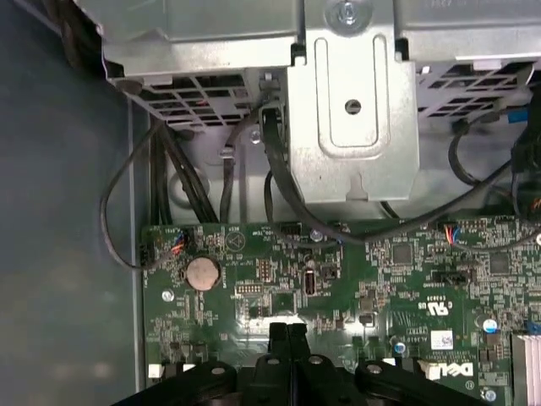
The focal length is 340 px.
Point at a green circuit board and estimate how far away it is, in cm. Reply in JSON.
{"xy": [408, 296], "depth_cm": 20.4}
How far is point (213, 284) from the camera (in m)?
0.21
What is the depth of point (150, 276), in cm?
21.2
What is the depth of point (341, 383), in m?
0.09
